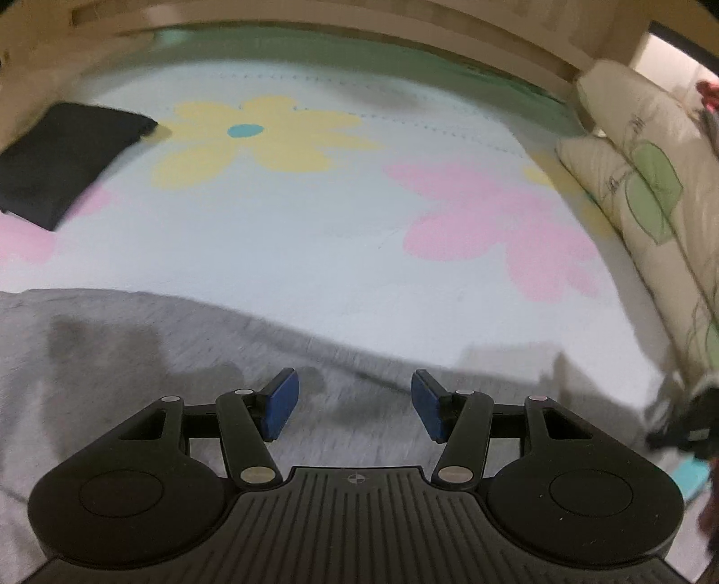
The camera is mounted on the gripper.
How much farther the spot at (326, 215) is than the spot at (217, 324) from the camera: 4in.
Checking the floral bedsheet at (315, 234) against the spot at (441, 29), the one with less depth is the floral bedsheet at (315, 234).
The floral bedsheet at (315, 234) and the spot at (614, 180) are 20in apart.
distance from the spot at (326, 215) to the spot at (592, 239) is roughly 15in
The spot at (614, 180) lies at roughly 16in from the camera.
